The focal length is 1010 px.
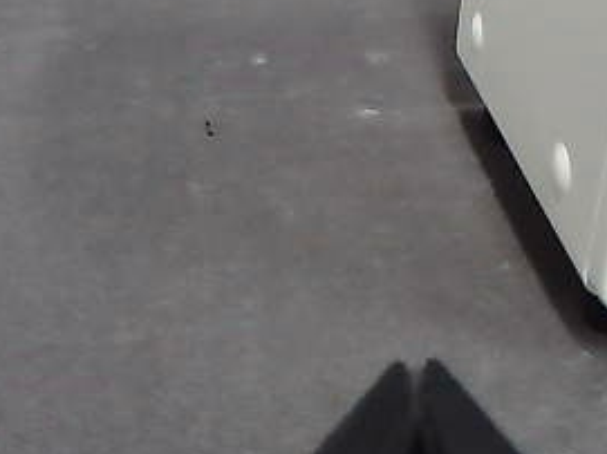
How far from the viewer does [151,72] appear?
54.1cm

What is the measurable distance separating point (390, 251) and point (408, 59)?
19.4 centimetres

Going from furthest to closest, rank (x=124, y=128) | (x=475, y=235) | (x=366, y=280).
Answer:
(x=124, y=128) → (x=475, y=235) → (x=366, y=280)

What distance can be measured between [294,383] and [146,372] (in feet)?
0.157

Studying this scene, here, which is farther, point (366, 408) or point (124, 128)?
point (124, 128)

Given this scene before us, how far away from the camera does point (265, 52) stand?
56.8cm

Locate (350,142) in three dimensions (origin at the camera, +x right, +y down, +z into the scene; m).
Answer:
(0.022, -0.040, 0.478)

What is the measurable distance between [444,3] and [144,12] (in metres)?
0.188

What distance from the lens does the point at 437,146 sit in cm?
47.8

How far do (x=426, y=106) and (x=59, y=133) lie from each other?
17.8 centimetres

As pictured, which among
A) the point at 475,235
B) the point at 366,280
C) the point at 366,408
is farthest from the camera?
the point at 475,235

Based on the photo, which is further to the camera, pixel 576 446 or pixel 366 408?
pixel 576 446

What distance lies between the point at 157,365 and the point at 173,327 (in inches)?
0.77

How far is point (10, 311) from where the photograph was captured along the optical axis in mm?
368

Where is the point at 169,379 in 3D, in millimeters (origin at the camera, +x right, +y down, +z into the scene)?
(-42, 48, 339)

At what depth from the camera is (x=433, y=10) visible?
2.063 feet

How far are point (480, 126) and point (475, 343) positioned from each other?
17.1 cm

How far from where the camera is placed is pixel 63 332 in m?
0.360

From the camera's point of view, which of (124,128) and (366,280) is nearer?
(366,280)

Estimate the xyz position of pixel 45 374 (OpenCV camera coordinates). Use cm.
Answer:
(-8.1, 4.6, 34.1)

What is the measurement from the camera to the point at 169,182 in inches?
17.53

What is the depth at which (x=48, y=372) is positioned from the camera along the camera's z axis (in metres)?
0.342

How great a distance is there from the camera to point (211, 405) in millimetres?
329
